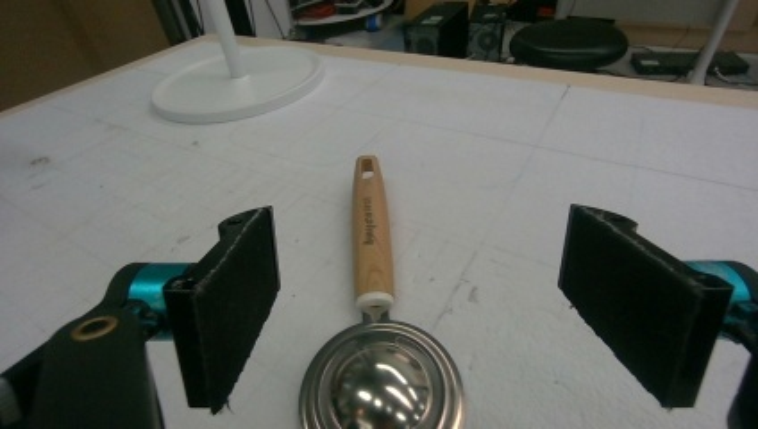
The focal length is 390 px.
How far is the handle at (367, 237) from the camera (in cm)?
22.8
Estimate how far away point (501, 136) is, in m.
0.335
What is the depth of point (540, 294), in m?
0.211
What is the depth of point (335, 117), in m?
0.395
